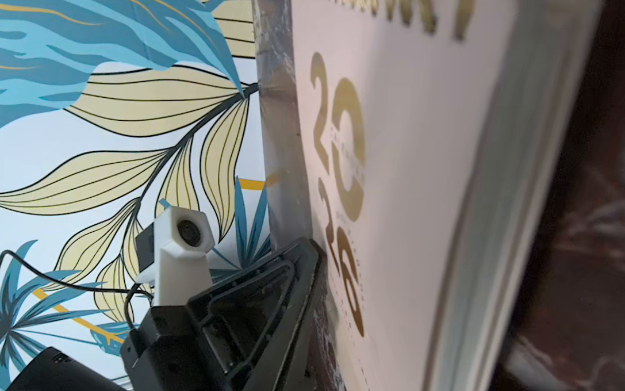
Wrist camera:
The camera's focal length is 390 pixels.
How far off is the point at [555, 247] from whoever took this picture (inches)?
2.9 in

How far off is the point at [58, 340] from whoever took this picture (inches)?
27.5 in

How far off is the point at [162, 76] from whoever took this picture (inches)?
16.7 in

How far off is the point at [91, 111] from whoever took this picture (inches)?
16.8 in

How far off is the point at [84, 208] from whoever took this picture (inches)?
20.1 in

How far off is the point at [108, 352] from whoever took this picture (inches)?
30.6 in

